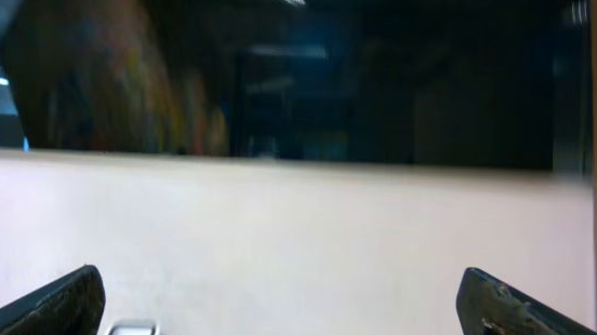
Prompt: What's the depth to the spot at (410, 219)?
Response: ~63.8 cm.

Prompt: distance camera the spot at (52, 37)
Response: ~65.2 cm.

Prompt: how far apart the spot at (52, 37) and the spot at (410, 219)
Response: ~76.3 cm.

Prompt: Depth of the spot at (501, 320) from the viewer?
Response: ~7.9 cm.

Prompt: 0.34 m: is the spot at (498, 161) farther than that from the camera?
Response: Yes.

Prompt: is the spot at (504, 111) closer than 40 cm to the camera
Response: No.

